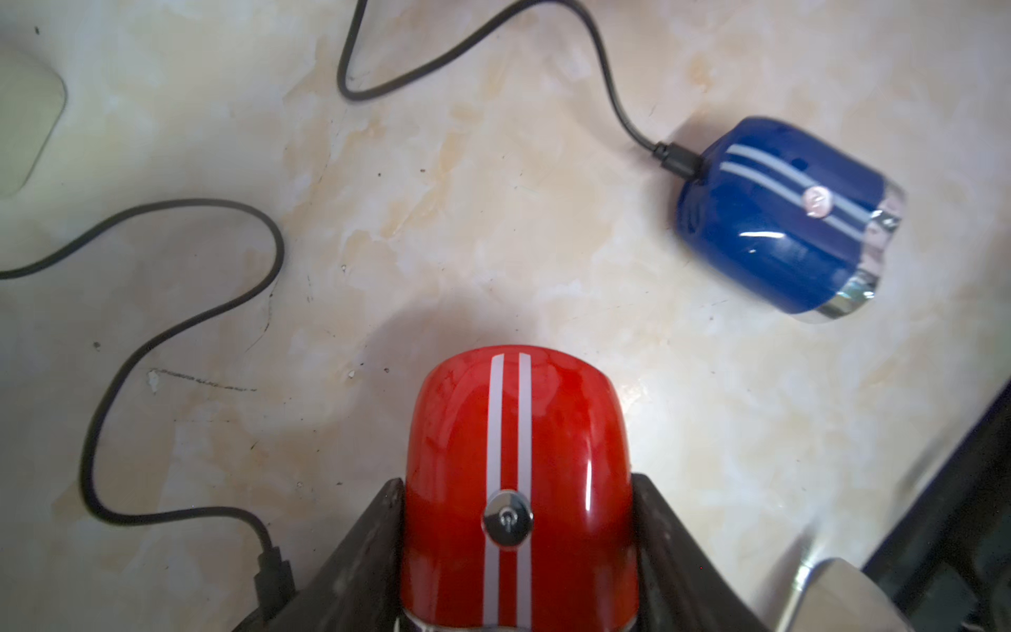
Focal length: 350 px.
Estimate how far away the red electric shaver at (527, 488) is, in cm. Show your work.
Physical size ≈ 5.1 cm
Endpoints: (406, 488), (631, 488)
Apparent size = 631 - 406 = 225 px
Depth = focal length × physical size / apparent size = 350 × 5.1 / 225 = 7.9 cm
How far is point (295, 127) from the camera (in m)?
0.132
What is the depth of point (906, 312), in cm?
15.9
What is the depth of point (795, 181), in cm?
12.0
